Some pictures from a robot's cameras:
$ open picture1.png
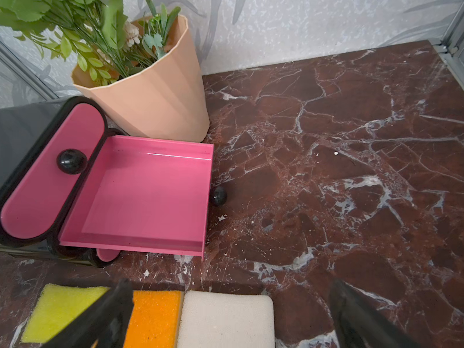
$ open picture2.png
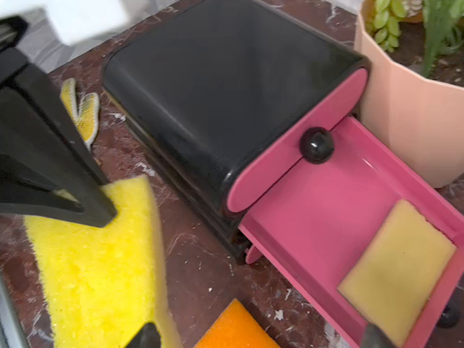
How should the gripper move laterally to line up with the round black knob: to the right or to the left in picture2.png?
right
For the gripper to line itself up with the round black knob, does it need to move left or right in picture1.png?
left
